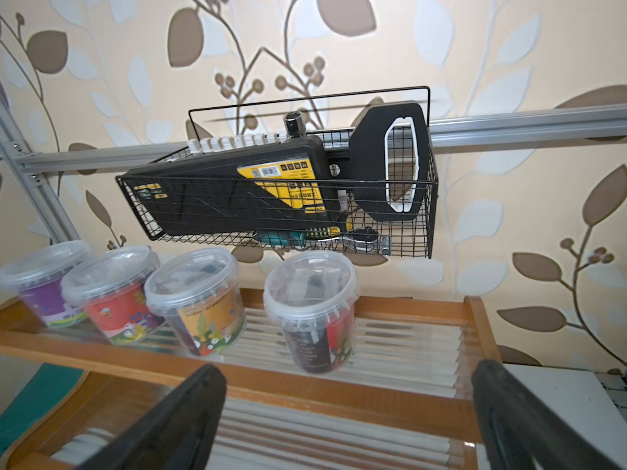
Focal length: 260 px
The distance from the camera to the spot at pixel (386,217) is 32 centimeters.
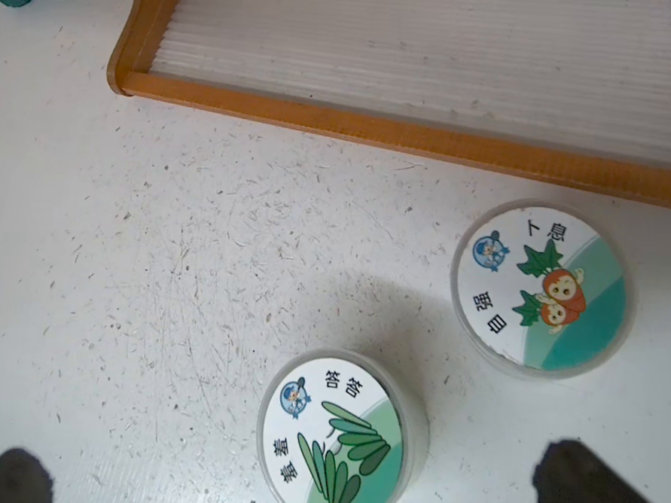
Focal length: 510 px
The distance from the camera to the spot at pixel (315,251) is 39 centimeters.
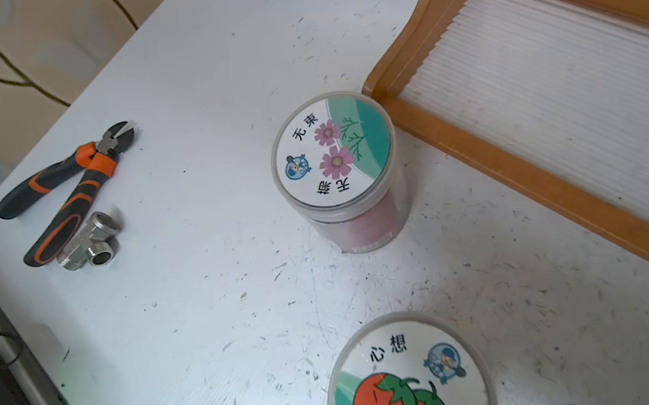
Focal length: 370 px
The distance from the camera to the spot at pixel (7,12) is 51 centimeters.
